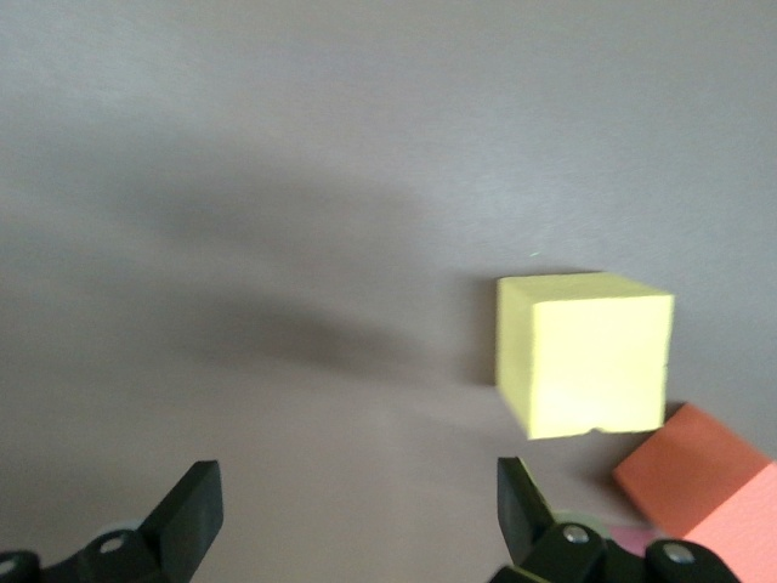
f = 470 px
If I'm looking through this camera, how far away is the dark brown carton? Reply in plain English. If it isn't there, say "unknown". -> unknown
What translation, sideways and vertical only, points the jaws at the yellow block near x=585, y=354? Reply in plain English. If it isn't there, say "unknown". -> I'd say 0.095m to the right and 0.029m up.
